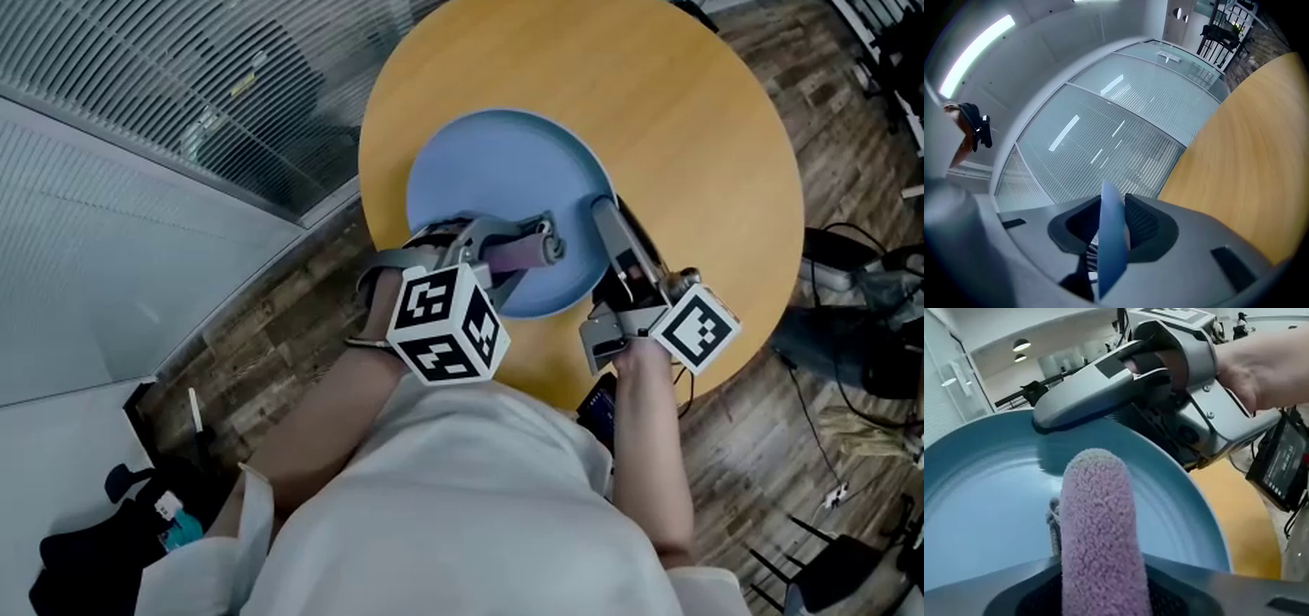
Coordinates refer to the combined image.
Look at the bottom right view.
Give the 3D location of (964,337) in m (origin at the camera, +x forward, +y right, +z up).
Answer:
(2.246, -2.768, 2.371)

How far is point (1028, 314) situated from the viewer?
8.738 feet

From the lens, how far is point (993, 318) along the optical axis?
7.751 feet

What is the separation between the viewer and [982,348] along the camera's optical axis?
8.804ft

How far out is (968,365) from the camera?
2.272 metres

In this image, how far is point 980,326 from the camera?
2.306 m

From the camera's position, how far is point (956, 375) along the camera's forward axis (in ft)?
4.744

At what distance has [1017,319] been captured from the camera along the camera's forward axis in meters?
2.601

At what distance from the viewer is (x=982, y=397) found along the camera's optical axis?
8.063ft

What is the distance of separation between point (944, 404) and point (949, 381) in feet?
1.589

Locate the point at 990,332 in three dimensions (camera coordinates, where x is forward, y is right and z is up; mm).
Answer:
(2471, -2326, 2522)
